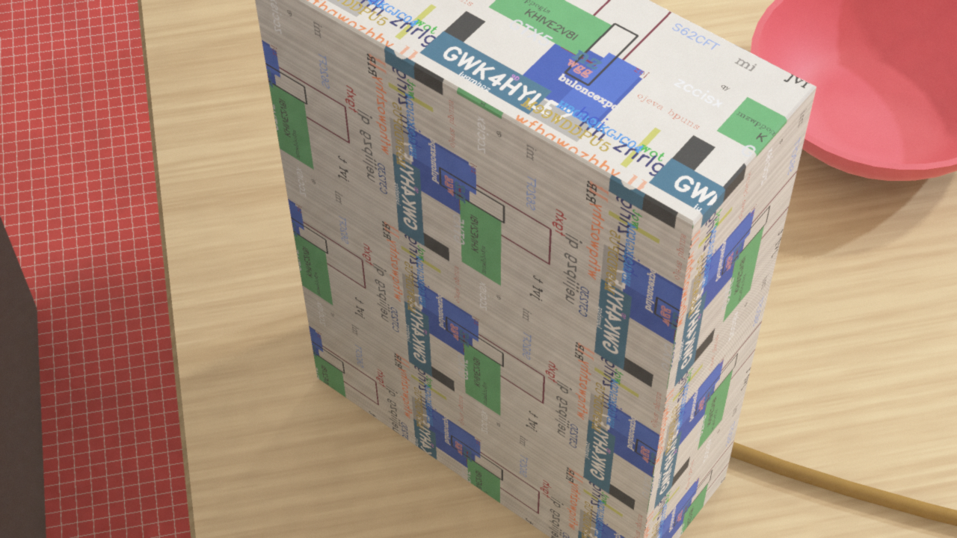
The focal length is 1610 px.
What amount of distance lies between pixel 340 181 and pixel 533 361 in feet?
0.274

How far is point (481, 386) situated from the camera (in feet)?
1.781

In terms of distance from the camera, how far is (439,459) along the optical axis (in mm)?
609

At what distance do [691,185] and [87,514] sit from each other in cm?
104.3

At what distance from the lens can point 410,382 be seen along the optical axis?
1.896 ft

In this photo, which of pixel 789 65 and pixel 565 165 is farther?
pixel 789 65

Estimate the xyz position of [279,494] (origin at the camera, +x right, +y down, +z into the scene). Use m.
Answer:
(-0.074, 0.084, 0.603)

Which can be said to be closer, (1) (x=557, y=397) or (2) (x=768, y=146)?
(2) (x=768, y=146)

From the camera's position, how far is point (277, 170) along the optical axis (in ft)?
2.287

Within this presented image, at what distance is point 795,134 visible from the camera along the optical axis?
1.439 ft

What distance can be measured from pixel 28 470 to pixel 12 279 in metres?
0.172

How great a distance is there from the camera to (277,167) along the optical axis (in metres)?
0.698

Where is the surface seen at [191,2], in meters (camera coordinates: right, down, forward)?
(-0.136, -0.126, 0.759)

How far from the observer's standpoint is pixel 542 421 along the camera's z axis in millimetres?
531

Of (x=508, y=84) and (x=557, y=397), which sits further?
(x=557, y=397)

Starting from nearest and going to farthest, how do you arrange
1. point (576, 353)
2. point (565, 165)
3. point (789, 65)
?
point (565, 165), point (576, 353), point (789, 65)

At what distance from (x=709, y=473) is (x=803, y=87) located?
0.190 m

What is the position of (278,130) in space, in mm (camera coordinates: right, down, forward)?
(-64, -44, 514)

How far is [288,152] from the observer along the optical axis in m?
0.519

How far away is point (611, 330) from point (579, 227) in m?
0.040

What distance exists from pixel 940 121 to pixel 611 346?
30.0 cm

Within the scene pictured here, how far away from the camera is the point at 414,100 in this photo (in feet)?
1.474

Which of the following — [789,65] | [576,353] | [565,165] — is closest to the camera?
[565,165]
